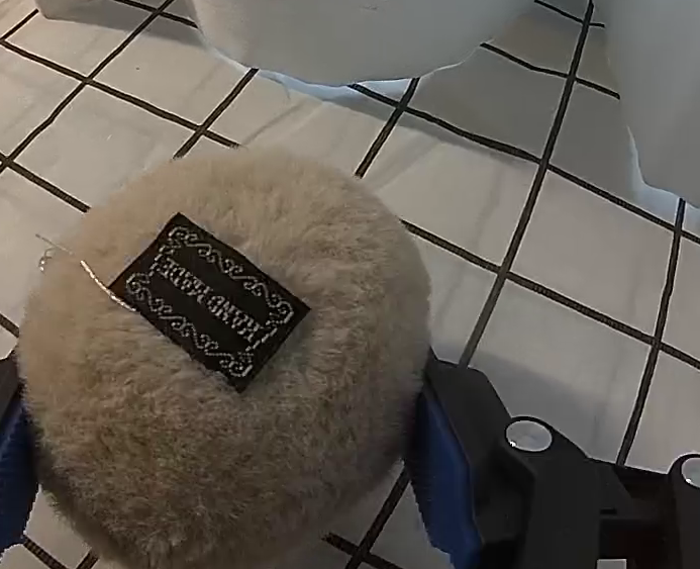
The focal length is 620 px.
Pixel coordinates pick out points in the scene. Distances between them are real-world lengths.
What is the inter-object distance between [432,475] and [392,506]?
1.65 inches

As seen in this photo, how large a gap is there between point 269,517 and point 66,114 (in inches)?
5.75

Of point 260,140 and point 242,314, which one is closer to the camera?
point 242,314

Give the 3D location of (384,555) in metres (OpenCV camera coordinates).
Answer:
(0.010, 0.059, 0.127)

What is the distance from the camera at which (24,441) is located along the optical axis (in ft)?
0.281

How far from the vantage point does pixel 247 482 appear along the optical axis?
0.274 ft

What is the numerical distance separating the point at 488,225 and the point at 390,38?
0.060m

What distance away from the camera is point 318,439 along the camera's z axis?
87 mm

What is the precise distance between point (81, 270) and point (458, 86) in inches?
5.51

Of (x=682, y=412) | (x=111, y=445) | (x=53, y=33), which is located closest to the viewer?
(x=111, y=445)

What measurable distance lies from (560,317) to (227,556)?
0.104 meters

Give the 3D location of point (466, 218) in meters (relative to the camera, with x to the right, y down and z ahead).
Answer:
(0.032, -0.017, 0.167)

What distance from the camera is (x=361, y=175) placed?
0.171 meters

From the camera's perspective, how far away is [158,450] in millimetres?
81

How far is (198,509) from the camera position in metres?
0.082

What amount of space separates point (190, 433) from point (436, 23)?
0.139 meters

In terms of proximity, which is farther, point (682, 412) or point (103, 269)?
point (682, 412)

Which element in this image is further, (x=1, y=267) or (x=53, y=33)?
(x=53, y=33)

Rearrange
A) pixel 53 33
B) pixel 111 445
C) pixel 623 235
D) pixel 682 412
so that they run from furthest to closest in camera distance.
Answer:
1. pixel 53 33
2. pixel 623 235
3. pixel 682 412
4. pixel 111 445

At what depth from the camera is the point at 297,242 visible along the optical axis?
0.093 meters

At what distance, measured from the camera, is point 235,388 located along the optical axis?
3.28 inches

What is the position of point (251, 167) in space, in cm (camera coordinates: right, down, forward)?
(-1.6, -1.9, 9.9)

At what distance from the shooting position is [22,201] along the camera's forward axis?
0.521 ft
